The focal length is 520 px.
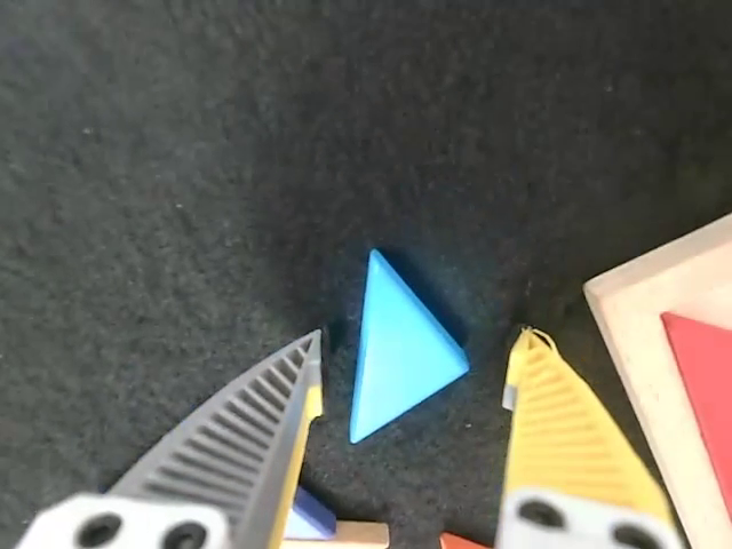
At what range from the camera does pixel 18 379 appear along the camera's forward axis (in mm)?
121

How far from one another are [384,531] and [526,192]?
0.094 m

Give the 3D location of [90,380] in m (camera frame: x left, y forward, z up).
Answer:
(0.061, 0.121, -0.026)

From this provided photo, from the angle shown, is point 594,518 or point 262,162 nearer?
point 594,518

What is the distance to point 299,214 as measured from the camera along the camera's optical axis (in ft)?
0.342

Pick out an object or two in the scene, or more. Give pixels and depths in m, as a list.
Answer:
- small blue triangle (400, 349): 0.111 m
- tray (646, 307): 0.108 m

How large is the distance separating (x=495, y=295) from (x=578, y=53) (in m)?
0.048

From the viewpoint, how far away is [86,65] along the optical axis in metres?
0.095

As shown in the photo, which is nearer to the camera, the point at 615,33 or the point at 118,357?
the point at 615,33

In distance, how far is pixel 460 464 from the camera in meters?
0.129

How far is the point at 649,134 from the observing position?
96 millimetres

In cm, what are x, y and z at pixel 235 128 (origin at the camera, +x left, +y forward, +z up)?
(2.2, 9.8, 2.6)

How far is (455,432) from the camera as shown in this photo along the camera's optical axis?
125 mm

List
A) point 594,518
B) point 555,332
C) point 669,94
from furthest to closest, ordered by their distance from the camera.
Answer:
1. point 555,332
2. point 669,94
3. point 594,518

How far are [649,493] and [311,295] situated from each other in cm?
6.9

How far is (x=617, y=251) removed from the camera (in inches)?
4.19

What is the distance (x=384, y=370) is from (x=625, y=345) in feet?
0.169

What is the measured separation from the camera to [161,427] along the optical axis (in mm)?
125
